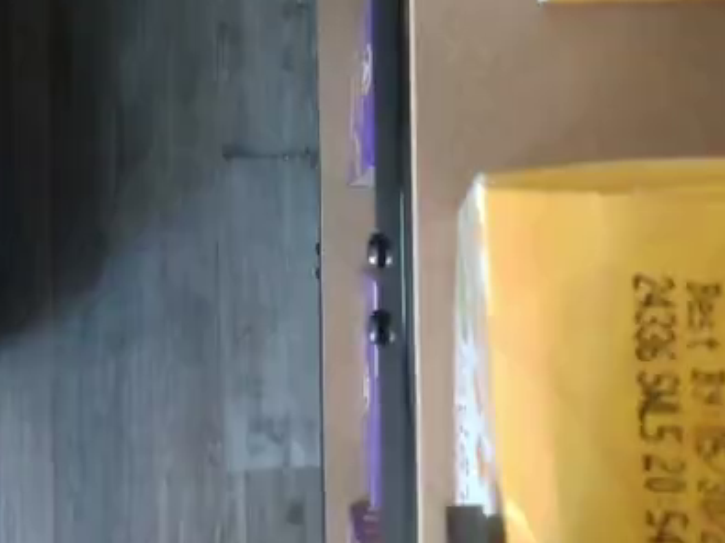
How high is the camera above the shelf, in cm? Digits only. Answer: 24.7
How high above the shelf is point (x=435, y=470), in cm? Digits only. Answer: 0.0
